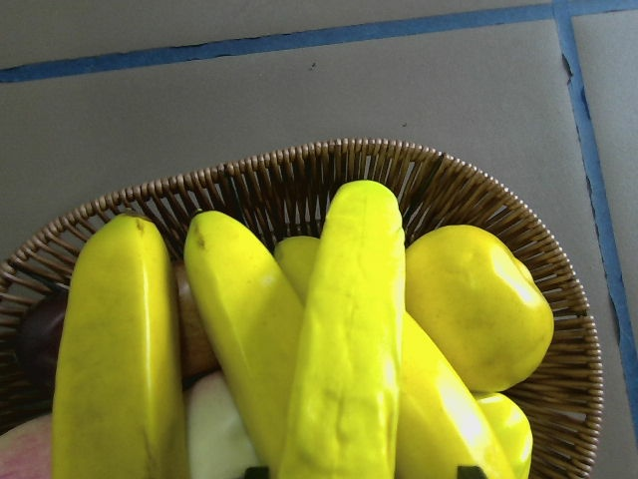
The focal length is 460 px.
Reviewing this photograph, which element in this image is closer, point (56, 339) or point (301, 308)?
point (301, 308)

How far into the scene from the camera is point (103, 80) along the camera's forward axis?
0.268 metres

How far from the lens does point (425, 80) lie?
10.92 inches

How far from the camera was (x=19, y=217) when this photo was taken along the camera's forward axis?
25.9 cm

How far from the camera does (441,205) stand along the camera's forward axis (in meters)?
0.244

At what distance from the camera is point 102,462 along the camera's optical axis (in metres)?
0.149

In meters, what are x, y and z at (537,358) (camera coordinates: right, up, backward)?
(0.092, -0.051, -0.195)

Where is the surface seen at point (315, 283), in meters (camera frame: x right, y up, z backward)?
(-0.002, -0.015, -0.149)

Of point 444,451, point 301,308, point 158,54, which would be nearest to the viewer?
point 444,451

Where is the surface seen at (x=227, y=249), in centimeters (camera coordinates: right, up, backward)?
(-3.6, -0.5, -18.0)

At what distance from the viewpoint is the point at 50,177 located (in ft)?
0.859

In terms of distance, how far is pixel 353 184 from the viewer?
0.180 meters

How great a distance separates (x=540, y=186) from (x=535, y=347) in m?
0.121

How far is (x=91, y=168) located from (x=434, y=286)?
20.1cm

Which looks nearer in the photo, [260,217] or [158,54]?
[260,217]

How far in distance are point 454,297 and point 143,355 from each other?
12.3cm

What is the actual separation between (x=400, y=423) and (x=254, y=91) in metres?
0.199

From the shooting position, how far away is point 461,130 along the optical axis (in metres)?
0.276

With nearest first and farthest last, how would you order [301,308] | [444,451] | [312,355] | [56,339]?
1. [312,355]
2. [444,451]
3. [301,308]
4. [56,339]

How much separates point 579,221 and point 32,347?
296 mm

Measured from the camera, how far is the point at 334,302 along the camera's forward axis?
0.140m

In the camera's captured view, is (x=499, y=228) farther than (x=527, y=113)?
No

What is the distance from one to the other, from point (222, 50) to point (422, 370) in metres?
0.213
